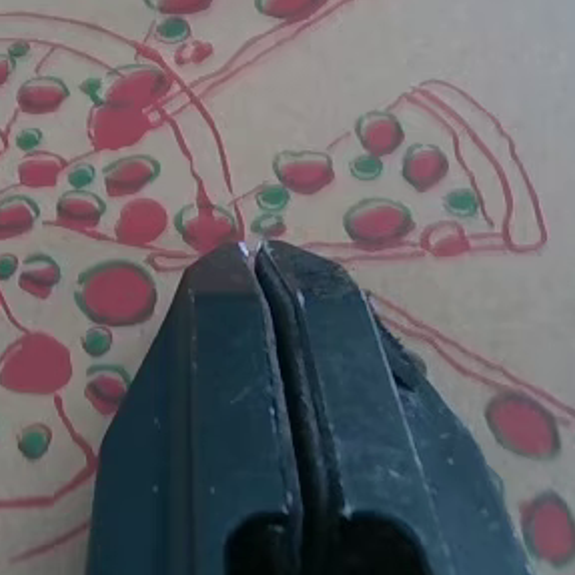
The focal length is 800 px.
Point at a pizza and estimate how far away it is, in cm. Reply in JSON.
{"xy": [425, 177], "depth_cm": 11.4}
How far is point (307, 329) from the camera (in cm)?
7.3
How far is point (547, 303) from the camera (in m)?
0.098
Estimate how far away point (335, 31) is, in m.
0.135
